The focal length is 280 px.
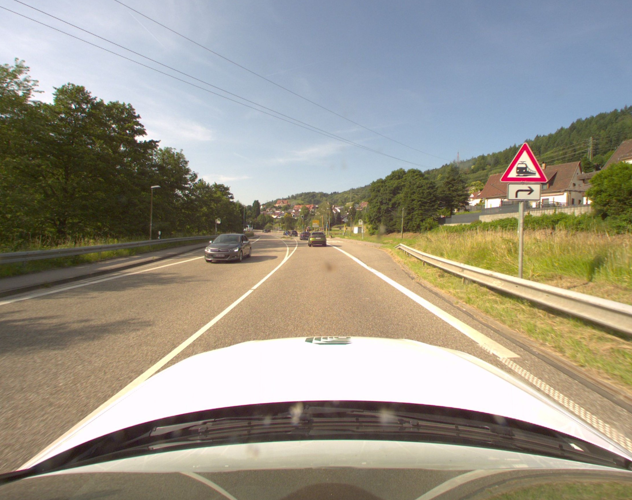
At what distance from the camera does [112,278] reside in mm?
9664

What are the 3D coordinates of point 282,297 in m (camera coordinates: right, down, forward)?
(-0.79, 1.10, 6.77)

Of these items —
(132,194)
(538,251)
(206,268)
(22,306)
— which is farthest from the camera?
(132,194)

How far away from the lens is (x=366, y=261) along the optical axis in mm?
14229

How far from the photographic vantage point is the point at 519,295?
14.8ft

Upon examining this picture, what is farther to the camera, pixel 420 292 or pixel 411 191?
pixel 411 191

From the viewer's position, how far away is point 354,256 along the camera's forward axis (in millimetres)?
16627

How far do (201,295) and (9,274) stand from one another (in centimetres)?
659

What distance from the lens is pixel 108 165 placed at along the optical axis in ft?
70.3

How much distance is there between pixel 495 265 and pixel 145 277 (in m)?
11.3

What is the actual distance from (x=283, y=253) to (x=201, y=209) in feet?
96.5

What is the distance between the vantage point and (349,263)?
13.4 m

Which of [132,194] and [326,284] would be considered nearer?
[326,284]

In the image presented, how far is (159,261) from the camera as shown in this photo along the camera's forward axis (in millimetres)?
15233

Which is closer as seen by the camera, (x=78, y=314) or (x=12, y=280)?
(x=78, y=314)

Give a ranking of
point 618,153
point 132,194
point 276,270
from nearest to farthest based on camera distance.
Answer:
point 276,270 < point 132,194 < point 618,153

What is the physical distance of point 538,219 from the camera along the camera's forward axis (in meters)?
33.9

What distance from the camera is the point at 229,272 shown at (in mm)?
10956

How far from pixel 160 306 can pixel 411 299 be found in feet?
17.8

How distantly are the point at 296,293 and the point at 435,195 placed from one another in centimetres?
6420

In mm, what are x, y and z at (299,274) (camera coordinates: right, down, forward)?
(-568, 855, 10086)

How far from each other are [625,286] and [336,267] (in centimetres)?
845

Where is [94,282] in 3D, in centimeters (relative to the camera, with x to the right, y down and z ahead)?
(-683, 97, 895)
